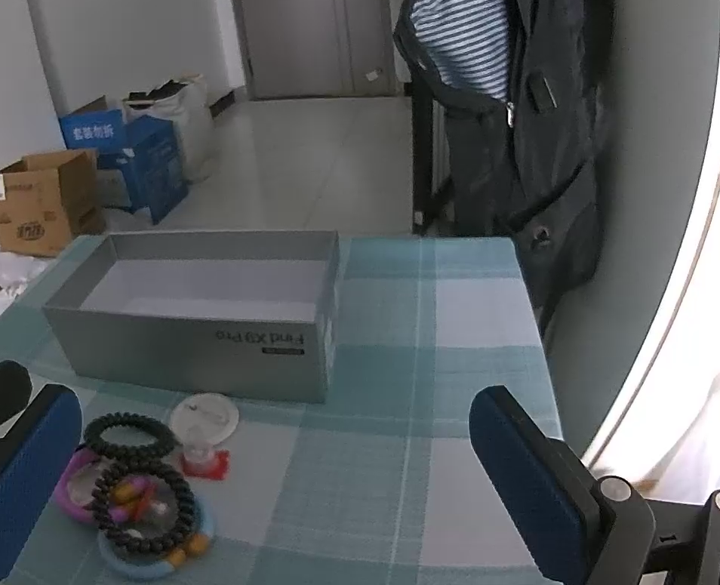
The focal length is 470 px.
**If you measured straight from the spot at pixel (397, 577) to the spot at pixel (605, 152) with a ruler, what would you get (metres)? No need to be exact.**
0.43 m.

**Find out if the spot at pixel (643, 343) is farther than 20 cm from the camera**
Yes.

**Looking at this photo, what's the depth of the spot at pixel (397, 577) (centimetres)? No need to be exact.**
18 cm.

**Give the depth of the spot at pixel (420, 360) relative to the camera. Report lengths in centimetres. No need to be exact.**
29 cm.

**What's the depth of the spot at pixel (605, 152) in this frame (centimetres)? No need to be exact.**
42 cm.

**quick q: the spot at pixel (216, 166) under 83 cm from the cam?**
No.

